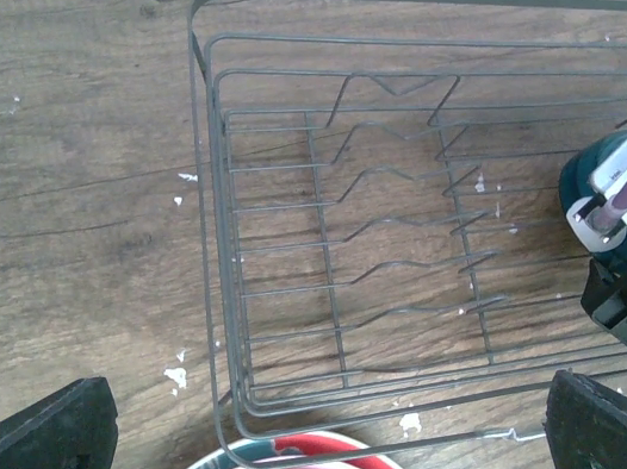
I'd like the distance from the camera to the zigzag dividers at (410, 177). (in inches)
I'd estimate 14.8 in.

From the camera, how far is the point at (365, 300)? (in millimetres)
Roughly 344 mm.

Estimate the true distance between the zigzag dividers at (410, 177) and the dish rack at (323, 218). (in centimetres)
Just about 8.1 cm.

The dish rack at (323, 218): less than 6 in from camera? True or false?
false

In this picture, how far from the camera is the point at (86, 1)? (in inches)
I'd estimate 14.4 in.

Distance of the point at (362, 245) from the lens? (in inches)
Its depth is about 14.0 in.

